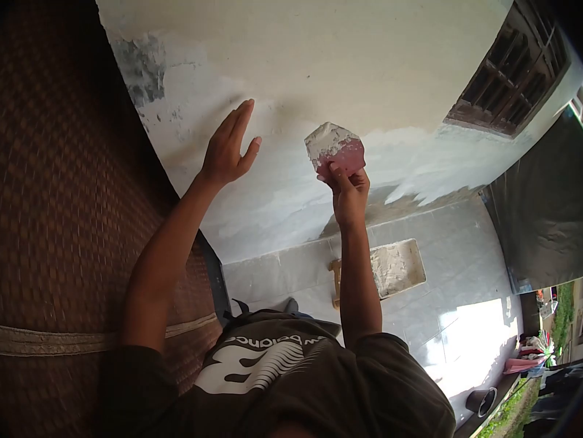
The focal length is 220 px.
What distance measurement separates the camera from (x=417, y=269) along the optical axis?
3.855ft

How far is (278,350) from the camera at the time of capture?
304 mm

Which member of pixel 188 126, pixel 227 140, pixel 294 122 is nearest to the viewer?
pixel 227 140

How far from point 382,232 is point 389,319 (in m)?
0.718

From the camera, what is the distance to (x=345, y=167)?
1.278 feet

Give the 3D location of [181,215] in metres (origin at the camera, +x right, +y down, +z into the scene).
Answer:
(-0.176, -0.007, 0.329)

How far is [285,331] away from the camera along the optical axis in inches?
15.56

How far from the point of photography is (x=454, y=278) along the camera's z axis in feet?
5.587

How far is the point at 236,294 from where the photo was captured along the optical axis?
4.675ft

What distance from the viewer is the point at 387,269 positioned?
1.132 metres

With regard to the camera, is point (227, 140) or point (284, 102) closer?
point (227, 140)

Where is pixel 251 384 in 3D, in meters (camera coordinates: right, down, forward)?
(-0.045, 0.202, 0.216)

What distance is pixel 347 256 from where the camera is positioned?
16.52 inches

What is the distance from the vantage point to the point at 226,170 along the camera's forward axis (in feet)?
1.204

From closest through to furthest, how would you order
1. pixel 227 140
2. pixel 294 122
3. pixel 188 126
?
1. pixel 227 140
2. pixel 188 126
3. pixel 294 122

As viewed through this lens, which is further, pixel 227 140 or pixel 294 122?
pixel 294 122

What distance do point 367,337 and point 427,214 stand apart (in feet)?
6.617

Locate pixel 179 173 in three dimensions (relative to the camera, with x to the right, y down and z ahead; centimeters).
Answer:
(-30.4, -12.7, 54.7)

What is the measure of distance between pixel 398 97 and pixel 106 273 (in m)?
0.766

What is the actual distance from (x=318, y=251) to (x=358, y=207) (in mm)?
1297

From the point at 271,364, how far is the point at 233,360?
0.057 meters

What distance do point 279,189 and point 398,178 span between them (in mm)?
641

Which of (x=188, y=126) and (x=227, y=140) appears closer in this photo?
(x=227, y=140)
